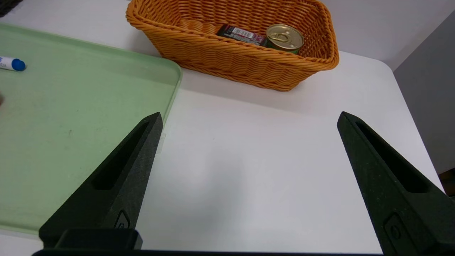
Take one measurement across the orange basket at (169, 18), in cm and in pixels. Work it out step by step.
Actual size ≈ 26.1 cm
Opposite edges: (154, 45), (336, 45)
Apparent size = 336 - 154 = 182 px
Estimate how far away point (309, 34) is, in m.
0.41
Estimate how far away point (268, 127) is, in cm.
33.6
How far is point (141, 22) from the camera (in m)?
0.29
